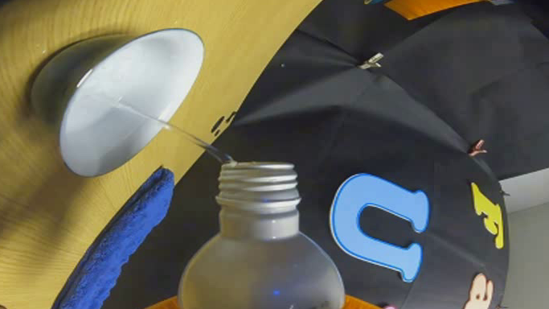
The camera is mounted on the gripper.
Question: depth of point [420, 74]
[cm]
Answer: 63.2 centimetres.

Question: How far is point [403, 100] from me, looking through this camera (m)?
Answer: 0.641 metres.

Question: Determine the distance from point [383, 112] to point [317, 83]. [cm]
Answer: 21.2 centimetres.

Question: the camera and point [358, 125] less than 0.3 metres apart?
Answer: No.

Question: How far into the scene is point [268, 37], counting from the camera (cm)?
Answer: 38.3 centimetres.

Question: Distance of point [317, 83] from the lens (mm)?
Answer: 681 millimetres.

